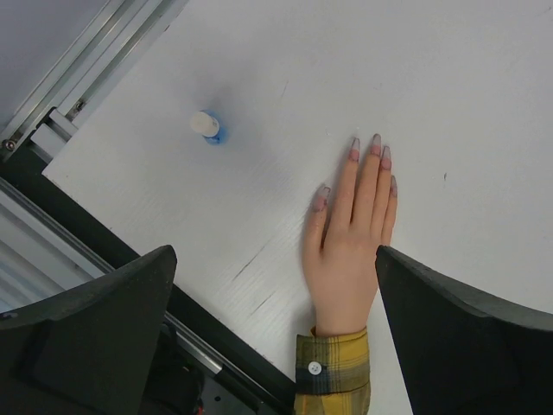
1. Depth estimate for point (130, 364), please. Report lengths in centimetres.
Estimated at 10.5 centimetres.
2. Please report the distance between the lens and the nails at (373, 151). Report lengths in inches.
That's 12.8 inches.
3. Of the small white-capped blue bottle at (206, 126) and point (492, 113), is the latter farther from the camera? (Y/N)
Y
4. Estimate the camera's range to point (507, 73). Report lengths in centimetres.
I'd say 32.7 centimetres.
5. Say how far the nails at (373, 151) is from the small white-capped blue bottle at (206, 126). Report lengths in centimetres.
approx 16.0 centimetres
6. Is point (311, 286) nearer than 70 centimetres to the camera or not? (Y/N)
Y
